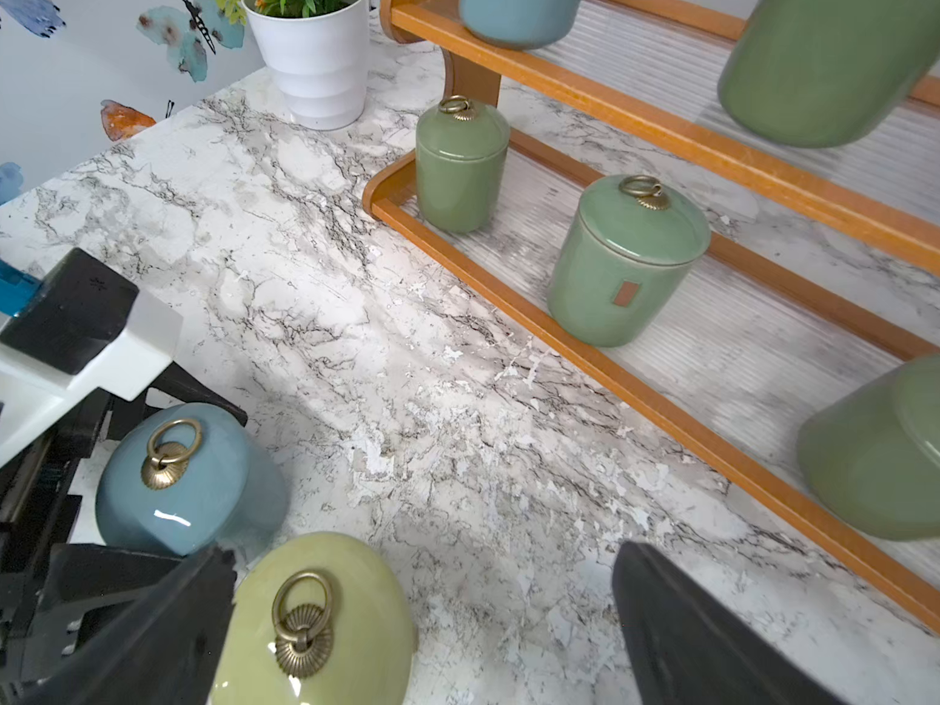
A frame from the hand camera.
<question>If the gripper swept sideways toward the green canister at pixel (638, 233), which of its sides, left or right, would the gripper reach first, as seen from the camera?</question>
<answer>left</answer>
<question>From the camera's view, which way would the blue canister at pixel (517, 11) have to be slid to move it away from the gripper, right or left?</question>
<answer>right</answer>
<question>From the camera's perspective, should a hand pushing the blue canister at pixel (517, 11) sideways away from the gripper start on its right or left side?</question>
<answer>left</answer>
